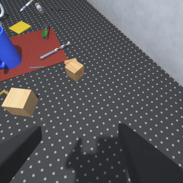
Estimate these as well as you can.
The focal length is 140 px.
> Shift needed to aim at the drill bit at (x=54, y=51), excluding any forward motion, in cm?
Move the gripper 13.5 cm to the left and 10.7 cm up.
> Where does the hex key sit, left or right, with respect to the gripper?
Left, as far as I can tell.
> does the tool need to go right to center on the driver bit at (x=37, y=67)
Reply YES or NO.
NO
> Where does the block at (x=21, y=102) sit, left or right, with respect to the gripper?
The answer is left.
> how far till the fingertips are even with the driver bit at (x=37, y=67)
I need it in cm.
About 33.8 cm along the axis.
> Using the camera on my hand, how far up or down is the driver bit at (x=37, y=67) from where I point, in cm?
Roughly 5.2 cm up.
